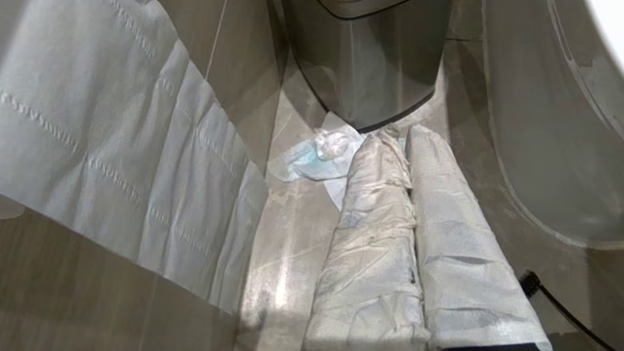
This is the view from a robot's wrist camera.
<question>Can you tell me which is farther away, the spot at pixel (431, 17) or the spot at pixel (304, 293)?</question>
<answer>The spot at pixel (304, 293)</answer>
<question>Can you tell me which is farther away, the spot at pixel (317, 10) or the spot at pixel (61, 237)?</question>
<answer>The spot at pixel (317, 10)</answer>
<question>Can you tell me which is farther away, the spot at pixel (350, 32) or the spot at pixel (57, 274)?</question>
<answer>The spot at pixel (350, 32)</answer>
